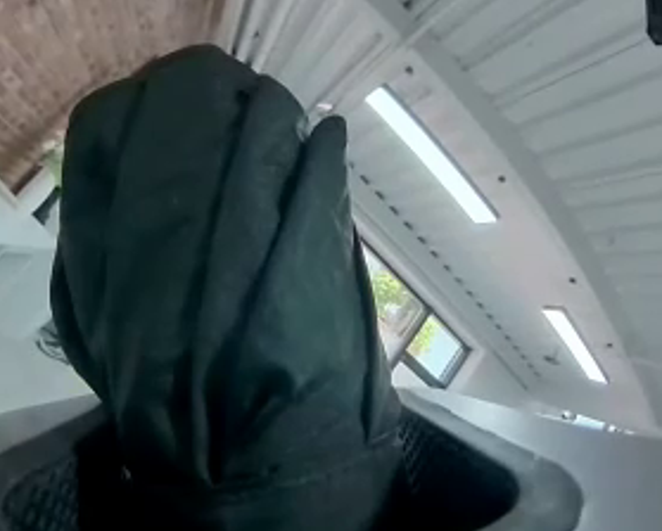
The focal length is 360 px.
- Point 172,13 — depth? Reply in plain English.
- 162 cm, roughly.
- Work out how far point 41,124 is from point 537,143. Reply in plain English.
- Just about 290 cm.
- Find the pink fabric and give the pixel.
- I can't tell, because I don't see any pink fabric.
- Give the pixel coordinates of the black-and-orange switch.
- I can't answer that: there isn't a black-and-orange switch in the photo.
